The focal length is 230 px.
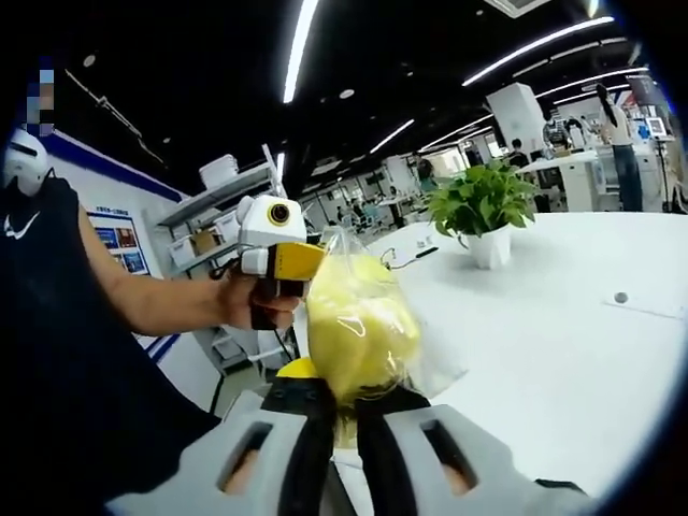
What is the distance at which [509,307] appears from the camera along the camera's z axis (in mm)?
415

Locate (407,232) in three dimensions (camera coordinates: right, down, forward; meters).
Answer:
(0.443, -0.151, 1.569)

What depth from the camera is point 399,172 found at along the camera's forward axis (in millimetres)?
5596

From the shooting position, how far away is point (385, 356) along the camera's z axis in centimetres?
7.6

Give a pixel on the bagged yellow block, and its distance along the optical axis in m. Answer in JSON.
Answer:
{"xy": [358, 328], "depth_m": 0.077}

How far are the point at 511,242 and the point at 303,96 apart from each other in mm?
3182

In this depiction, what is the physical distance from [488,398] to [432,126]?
6269 millimetres

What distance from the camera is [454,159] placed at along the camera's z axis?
4885 mm

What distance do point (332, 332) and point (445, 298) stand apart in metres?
0.604

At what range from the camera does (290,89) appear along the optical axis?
2076 mm

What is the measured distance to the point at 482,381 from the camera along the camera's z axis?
0.290 metres

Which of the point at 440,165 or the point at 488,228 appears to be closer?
the point at 488,228

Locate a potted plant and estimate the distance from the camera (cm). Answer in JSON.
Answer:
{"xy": [484, 216], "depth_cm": 47.3}

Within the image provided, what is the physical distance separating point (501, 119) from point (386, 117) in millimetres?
2835

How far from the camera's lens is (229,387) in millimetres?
1860

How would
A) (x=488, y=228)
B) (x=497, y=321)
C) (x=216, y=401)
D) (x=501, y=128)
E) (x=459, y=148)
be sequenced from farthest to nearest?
(x=459, y=148) → (x=501, y=128) → (x=216, y=401) → (x=488, y=228) → (x=497, y=321)

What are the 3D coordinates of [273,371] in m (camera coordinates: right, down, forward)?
(-0.414, 0.675, 1.130)

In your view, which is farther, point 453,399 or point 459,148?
point 459,148

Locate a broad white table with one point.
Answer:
[559, 355]

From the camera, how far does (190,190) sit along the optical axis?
3.277m
